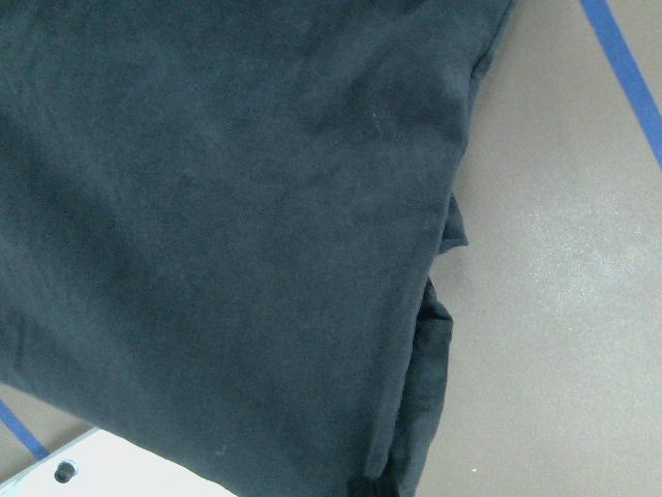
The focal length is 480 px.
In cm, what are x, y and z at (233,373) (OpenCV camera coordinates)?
(-4.5, 5.7, 21.7)

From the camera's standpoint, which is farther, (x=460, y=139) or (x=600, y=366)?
(x=600, y=366)

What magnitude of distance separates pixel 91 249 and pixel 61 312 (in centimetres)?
3.5

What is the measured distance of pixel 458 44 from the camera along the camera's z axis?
0.206 m

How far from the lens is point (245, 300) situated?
220 millimetres

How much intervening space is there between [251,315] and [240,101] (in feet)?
0.317

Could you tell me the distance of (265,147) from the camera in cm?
21.7

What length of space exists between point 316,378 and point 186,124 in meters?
0.128

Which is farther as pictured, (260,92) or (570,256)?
(570,256)

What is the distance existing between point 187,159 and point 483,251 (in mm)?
153

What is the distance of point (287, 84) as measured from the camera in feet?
0.696

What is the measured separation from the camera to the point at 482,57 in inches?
8.31

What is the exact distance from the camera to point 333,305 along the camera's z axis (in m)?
0.212

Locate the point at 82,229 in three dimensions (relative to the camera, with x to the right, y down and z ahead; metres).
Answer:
(-0.117, -0.008, 0.224)

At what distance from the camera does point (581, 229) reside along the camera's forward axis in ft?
0.793

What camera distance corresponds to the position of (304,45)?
0.209 m

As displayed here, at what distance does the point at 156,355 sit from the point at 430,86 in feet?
0.564

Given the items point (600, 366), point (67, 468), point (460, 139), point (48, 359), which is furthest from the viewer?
point (67, 468)

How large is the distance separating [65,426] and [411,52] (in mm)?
282

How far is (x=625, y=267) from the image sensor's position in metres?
0.245

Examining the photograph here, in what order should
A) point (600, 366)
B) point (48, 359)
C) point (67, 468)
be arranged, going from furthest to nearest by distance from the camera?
point (67, 468) > point (600, 366) > point (48, 359)

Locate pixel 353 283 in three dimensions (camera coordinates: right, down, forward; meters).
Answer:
(0.009, 0.016, 0.212)
